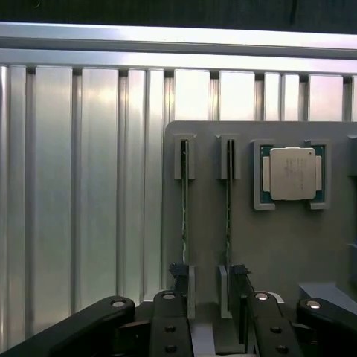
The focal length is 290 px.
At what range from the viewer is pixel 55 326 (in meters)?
0.09

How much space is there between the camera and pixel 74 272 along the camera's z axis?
262mm

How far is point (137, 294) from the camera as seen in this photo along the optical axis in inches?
10.26

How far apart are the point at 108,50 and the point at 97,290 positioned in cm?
21.4

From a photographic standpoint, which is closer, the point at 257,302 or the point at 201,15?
the point at 257,302

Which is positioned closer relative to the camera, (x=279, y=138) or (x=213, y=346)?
(x=213, y=346)

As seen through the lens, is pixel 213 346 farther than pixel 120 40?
No

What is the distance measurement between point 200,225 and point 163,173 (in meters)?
0.06

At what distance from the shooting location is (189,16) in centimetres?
109.9

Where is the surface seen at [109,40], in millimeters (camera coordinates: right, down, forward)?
(-60, -120, 258)

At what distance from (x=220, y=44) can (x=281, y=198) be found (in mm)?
144

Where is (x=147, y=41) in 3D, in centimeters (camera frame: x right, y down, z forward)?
(-2.7, -11.9, 25.7)

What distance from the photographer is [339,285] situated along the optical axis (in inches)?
9.71

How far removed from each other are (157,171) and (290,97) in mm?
135

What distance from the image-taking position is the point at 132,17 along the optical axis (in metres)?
1.10

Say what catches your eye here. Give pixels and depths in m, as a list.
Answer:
- CPU (292, 173): 0.233 m
- grey holder (272, 245): 0.248 m

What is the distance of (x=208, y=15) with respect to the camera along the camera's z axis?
3.602 feet

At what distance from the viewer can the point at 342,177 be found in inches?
9.69
